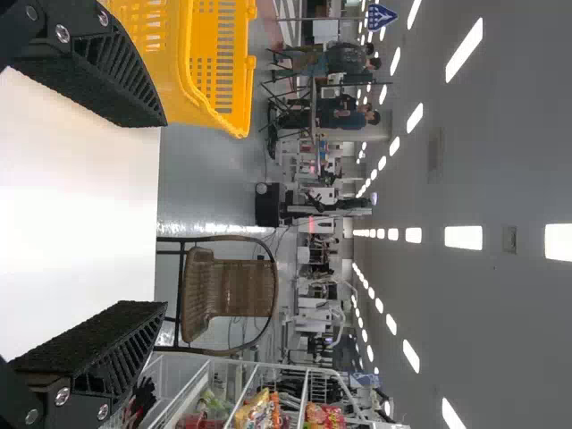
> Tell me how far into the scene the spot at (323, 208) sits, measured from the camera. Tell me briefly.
Close to 4.69m.
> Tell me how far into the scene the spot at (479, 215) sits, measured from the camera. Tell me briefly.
Close to 3.97m.
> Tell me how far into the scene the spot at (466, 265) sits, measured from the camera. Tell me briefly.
Close to 4.28m.
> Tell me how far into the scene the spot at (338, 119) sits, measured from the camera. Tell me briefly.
Close to 5.97m.
